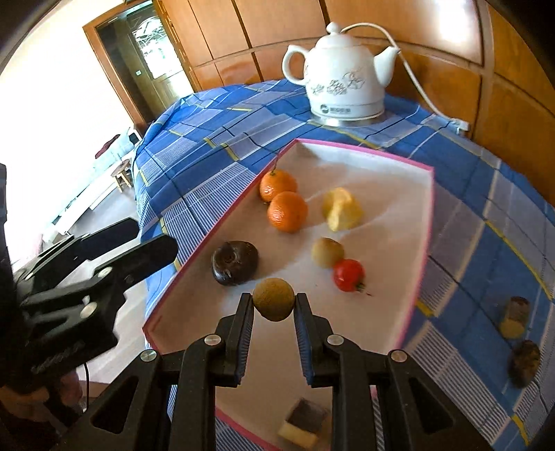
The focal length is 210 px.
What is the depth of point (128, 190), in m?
1.707
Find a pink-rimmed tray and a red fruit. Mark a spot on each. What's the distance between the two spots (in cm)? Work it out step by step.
Pink-rimmed tray: at (394, 188), depth ≈ 21.4 cm
Red fruit: at (347, 271), depth ≈ 15.4 cm
Difference in the image plane ≈ 12.0 cm
Depth difference = 21.4 − 15.4 = 6.0 cm
Distance = √(difference in the image plane² + depth difference²) = √(12.0² + 6.0²) = 13.4 cm
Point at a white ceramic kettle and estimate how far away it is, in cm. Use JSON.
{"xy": [346, 80], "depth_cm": 25.2}
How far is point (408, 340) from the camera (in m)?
0.133
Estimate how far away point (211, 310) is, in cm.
19.0
